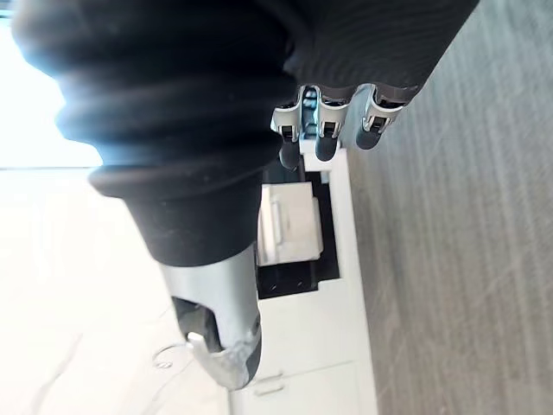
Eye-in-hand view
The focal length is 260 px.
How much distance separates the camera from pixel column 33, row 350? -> Close to 1089 millimeters.
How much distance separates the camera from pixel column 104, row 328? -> Close to 1159 millimeters.
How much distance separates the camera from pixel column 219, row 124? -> Close to 51 millimeters.
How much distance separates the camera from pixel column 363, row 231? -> Close to 1135 millimeters.
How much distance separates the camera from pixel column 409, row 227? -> Close to 905 millimeters.
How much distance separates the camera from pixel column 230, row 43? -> Close to 47 millimeters.
